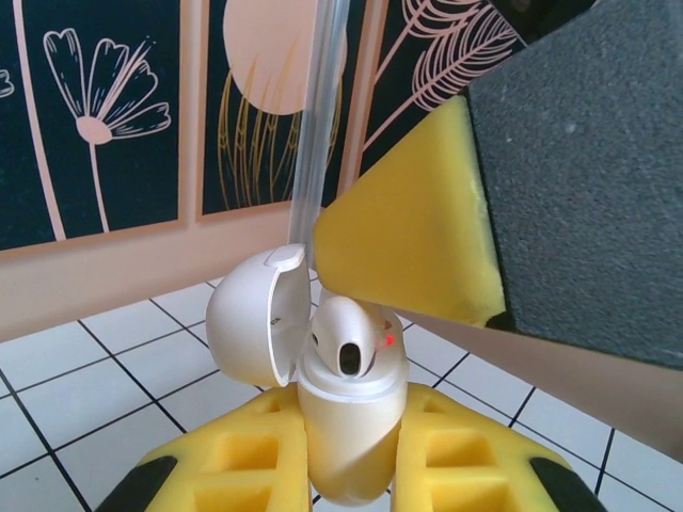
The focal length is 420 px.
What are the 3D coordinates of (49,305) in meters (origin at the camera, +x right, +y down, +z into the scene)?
(-0.375, 0.061, 0.541)

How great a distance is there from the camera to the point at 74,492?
0.354m

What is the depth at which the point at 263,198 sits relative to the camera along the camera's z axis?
77.4 cm

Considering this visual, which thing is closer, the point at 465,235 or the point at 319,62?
the point at 465,235

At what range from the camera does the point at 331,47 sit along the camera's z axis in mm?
730

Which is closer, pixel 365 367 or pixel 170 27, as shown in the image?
pixel 365 367

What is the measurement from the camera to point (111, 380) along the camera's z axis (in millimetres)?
474

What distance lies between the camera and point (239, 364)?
0.235 ft

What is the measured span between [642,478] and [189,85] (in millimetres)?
740

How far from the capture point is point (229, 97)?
642 millimetres

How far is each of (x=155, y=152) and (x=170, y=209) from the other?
89 millimetres

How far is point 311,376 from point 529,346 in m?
0.660

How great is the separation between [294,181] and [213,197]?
7.35 inches

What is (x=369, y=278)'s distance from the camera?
0.076 m

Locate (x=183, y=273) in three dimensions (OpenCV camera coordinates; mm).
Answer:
(-257, 25, 691)

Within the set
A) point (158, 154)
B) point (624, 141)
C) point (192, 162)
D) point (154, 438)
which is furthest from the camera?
point (192, 162)

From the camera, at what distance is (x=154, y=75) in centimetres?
54.2

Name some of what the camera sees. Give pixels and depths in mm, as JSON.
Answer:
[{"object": "lid", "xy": [251, 321], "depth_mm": 69}, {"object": "red light", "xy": [388, 339], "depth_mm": 77}, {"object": "charging case", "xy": [347, 428], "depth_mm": 69}]
